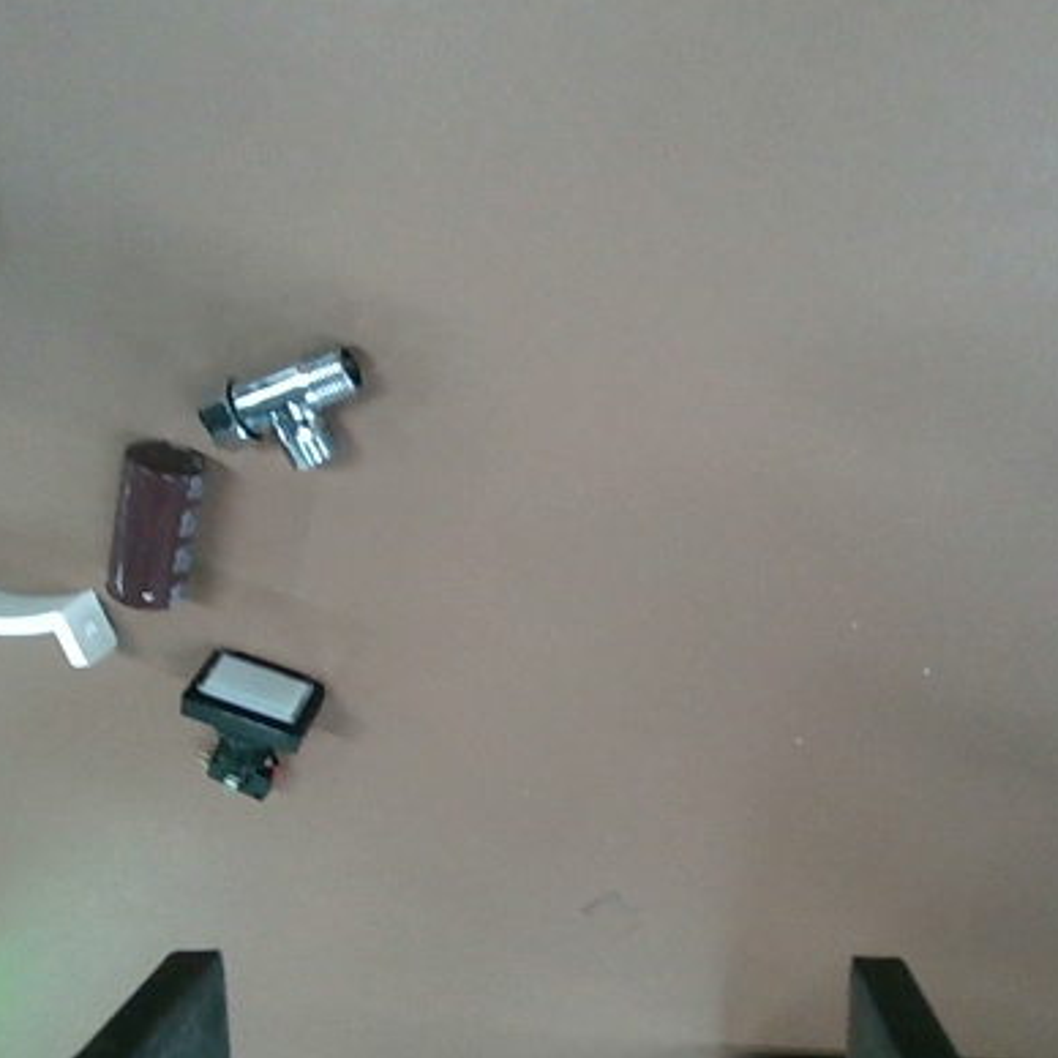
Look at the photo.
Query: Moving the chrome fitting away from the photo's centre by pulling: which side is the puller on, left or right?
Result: left
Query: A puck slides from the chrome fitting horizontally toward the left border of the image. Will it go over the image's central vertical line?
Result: no
